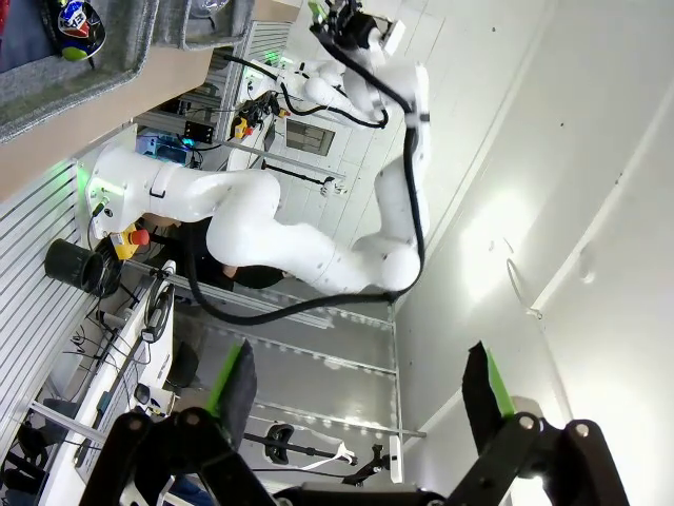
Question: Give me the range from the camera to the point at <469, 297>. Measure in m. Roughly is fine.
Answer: approx. 2.80 m

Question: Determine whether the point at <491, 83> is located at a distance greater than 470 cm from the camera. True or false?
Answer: false

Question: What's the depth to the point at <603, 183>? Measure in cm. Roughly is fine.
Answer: approx. 167 cm

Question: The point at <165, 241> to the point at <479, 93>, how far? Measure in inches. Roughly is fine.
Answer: approx. 110 in

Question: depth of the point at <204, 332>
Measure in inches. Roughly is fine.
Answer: approx. 124 in

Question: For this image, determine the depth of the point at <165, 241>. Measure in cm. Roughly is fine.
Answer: approx. 255 cm

